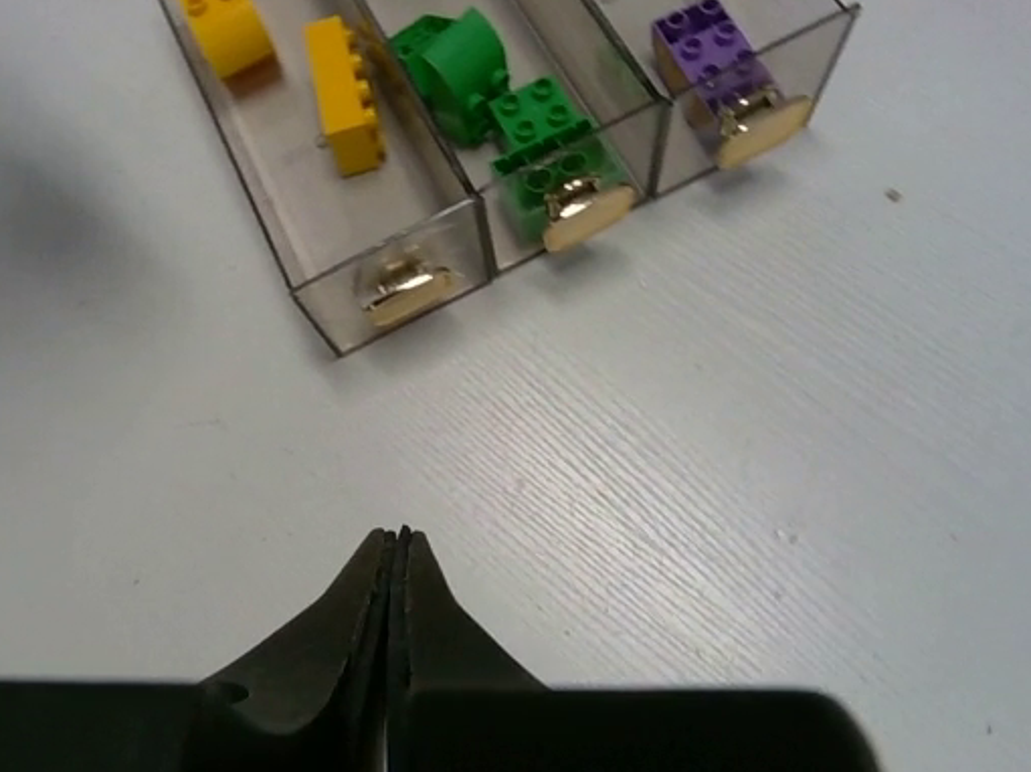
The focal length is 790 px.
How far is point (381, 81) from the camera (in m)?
0.377
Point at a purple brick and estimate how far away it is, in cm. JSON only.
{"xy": [698, 37], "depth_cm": 34.4}
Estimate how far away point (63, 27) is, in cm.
44.2
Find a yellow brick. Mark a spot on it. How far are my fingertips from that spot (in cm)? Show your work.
Where the fingertips would meet: pixel (397, 551), depth ≈ 14.9 cm
Yellow brick: pixel (346, 112), depth ≈ 35.3 cm
Forward = object depth - fingertip depth = 35.3 - 14.9 = 20.4 cm
Right of the fingertips ≈ -3.2 cm
Down from the fingertips ≈ -17.4 cm
Distance = √(forward² + right² + down²) = √(20.4² + (-3.2)² + (-17.4)²) = 27.0 cm
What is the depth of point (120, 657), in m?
0.338
